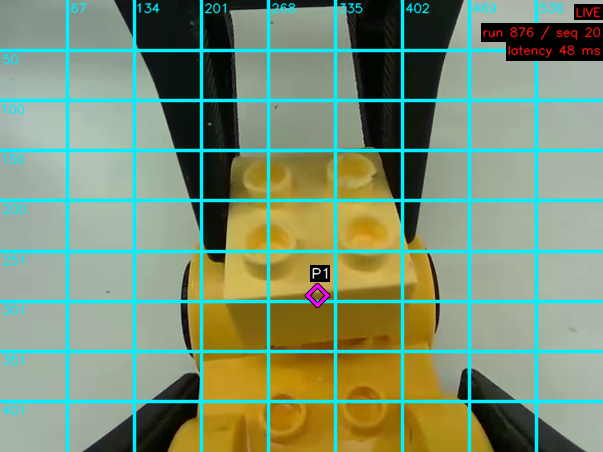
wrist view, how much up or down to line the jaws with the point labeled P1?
Up by 3.5 centimetres
